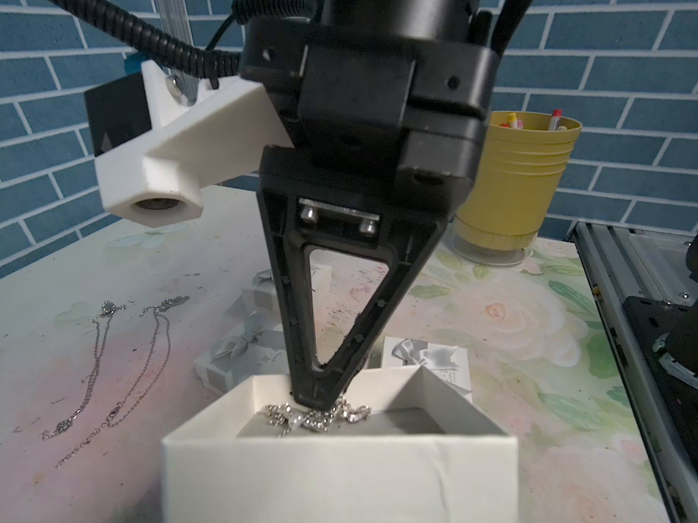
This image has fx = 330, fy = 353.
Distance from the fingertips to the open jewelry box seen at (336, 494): 4.5 cm.
